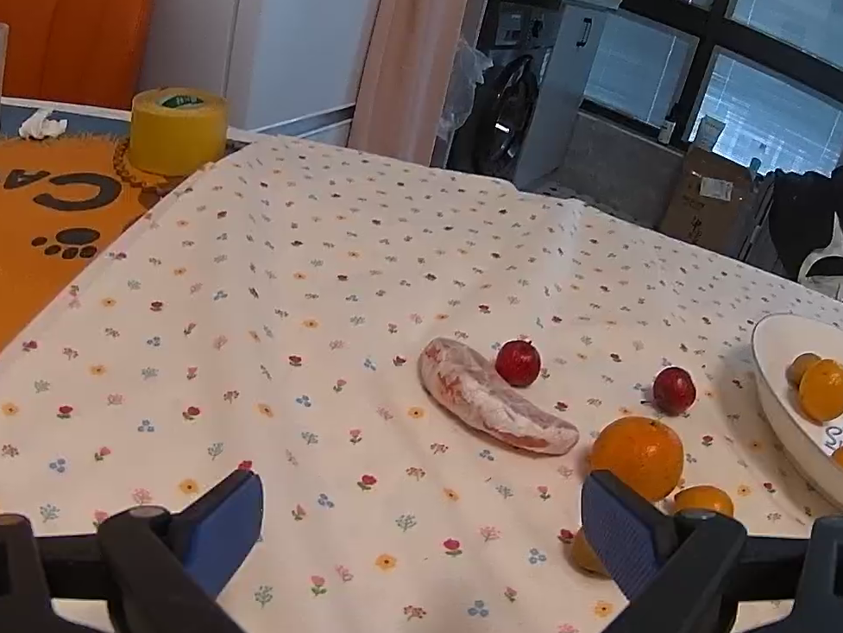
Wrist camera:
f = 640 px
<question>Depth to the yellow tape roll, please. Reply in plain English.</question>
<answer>The depth of the yellow tape roll is 44.2 cm.</answer>
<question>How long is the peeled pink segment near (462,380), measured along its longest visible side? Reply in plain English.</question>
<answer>At its longest, the peeled pink segment near (462,380) measures roughly 8.5 cm.</answer>
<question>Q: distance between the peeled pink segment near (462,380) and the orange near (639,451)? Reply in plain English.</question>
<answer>The peeled pink segment near (462,380) and the orange near (639,451) are 8.8 cm apart.</answer>
